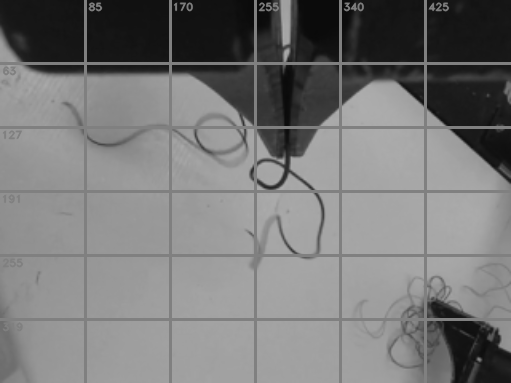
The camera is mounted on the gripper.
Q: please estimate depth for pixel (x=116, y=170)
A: 411 mm
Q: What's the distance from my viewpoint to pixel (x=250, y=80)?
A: 76 mm
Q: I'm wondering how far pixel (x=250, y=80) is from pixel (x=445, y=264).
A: 609 mm
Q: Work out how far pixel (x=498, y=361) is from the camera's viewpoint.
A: 475 mm
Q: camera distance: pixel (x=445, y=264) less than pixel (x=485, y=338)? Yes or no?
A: No
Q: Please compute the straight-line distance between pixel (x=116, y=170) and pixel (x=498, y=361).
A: 530 mm
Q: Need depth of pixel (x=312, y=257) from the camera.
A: 504 mm
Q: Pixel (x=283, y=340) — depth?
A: 499 mm
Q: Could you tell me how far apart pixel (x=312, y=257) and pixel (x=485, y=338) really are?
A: 257 mm
